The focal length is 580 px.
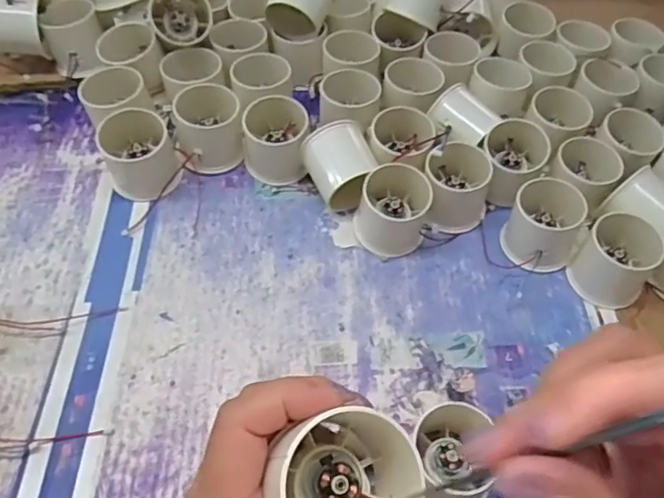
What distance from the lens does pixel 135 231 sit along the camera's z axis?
0.461 m

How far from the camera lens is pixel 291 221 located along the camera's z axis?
469 millimetres

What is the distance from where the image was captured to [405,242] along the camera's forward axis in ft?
1.477

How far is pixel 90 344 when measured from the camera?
1.340 ft

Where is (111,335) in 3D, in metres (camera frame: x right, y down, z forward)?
(-0.154, 0.060, 0.414)

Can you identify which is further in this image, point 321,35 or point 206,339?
point 321,35

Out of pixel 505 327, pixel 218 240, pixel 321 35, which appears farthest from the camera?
pixel 321 35

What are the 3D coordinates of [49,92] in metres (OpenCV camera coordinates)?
(-0.263, -0.147, 0.559)

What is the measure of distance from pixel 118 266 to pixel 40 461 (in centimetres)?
14.4

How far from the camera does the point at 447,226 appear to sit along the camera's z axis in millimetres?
458

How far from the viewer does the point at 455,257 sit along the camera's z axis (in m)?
0.447

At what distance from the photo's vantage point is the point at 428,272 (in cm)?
44.0

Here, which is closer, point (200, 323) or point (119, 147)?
point (200, 323)

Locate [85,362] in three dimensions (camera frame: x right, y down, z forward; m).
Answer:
(-0.165, 0.076, 0.402)

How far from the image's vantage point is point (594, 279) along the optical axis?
1.397 ft

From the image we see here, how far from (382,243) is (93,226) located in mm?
226

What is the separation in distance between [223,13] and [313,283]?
291mm

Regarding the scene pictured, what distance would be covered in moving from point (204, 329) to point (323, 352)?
0.281ft

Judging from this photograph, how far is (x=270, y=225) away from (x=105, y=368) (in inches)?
6.22

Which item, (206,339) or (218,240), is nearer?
(206,339)

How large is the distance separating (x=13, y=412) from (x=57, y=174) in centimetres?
20.2

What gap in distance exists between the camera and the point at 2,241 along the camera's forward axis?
0.458 metres

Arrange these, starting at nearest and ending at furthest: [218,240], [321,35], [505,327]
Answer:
1. [505,327]
2. [218,240]
3. [321,35]
